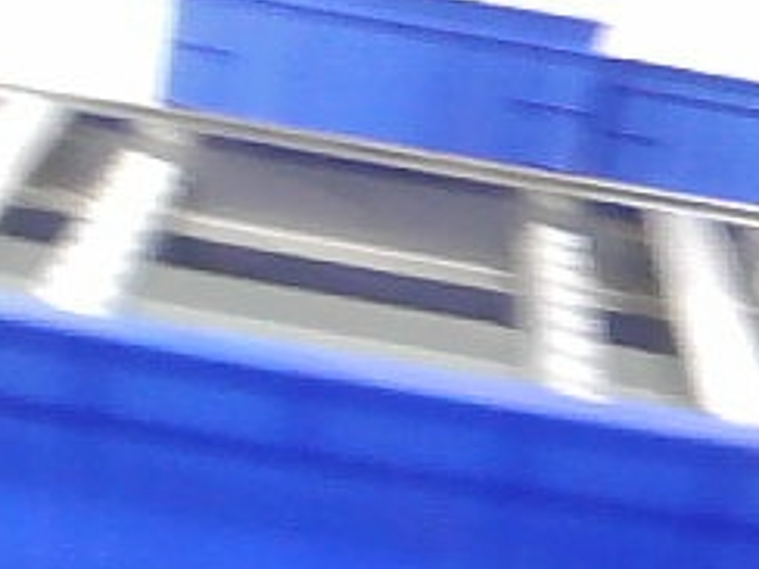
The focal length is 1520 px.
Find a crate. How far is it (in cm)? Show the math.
Position in the image: (278, 45)
Endpoints: (175, 28), (596, 99)
Size in the image = sqrt((596 - 175)^2 + (99 - 28)^2) = 427 px
Real size: about 33.4 cm
Depth = focal length * real size / size in the image = 1520 * 33.4 / 427 = 118.9 cm
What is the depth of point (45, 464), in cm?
47.3
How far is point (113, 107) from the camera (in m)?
1.006
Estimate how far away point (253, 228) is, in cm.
100.7
